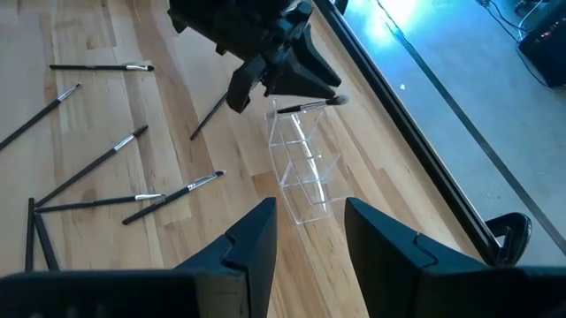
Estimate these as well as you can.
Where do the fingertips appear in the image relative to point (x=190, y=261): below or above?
above
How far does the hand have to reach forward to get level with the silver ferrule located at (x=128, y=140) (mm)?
278 mm
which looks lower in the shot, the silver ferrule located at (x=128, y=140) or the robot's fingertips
the robot's fingertips
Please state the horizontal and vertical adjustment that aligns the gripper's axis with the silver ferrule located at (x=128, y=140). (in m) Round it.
0.23 m left / 0.06 m down
